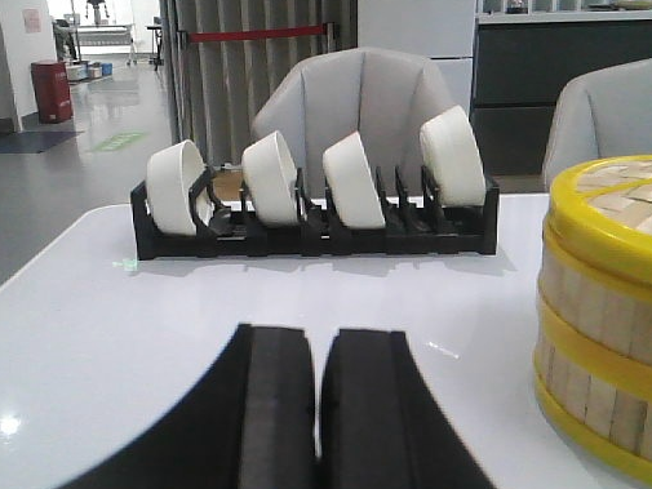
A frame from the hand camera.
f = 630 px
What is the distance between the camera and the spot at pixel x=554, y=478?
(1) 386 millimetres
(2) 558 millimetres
1
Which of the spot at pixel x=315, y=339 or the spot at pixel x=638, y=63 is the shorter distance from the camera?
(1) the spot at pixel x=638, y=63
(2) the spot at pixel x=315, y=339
2
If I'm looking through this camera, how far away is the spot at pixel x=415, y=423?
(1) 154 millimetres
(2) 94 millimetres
2
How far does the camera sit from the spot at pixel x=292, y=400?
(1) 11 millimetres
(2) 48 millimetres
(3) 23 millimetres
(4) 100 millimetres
4
